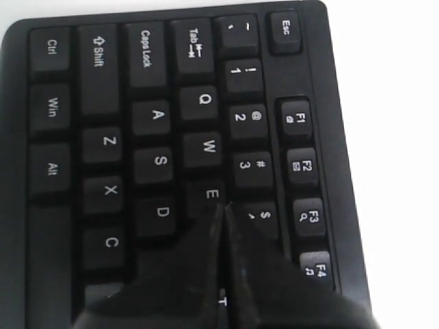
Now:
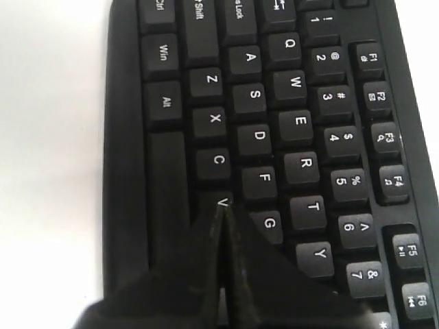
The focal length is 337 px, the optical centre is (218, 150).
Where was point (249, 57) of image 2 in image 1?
[156, 114]
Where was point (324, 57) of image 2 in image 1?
[243, 117]
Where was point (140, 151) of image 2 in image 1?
[19, 228]
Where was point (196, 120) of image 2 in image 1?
[87, 192]
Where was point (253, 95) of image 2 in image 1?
[158, 162]
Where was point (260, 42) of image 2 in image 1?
[171, 96]
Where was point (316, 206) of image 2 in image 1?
[224, 301]
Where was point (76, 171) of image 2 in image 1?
out of view
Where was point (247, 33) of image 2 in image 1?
[155, 85]
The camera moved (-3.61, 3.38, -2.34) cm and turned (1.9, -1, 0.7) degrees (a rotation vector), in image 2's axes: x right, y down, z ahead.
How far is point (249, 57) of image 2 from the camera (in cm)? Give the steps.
Same point in image 1: (156, 114)
Lens distortion: small
Corrected for the turn = (156, 114) rotated by (-1.9, 1, -0.7) degrees = (162, 126)
Shift in x = 162 − 249 = -87 px
Pixels from centre = 162 − 218 = -56 px
Depth = (focal length × move right − pixels from centre × move ahead) ÷ shift = (337 × (-3.61) − (-56) × (-2.34)) ÷ (-87) = (-1216.57 − 131.04) ÷ (-87) = -1347.61 ÷ (-87) = 15.5 cm
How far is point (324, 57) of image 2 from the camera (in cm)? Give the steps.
Same point in image 1: (243, 117)
Lens distortion: small
Corrected for the turn = (243, 117) rotated by (-1.9, 1, -0.7) degrees = (249, 128)
Shift in x = 249 − 324 = -75 px
Pixels from centre = 249 − 218 = 31 px
Depth = (focal length × move right − pixels from centre × move ahead) ÷ shift = (337 × (-3.61) − 31 × (-2.34)) ÷ (-75) = (-1216.57 − (-72.54)) ÷ (-75) = -1144.03 ÷ (-75) = 15.3 cm
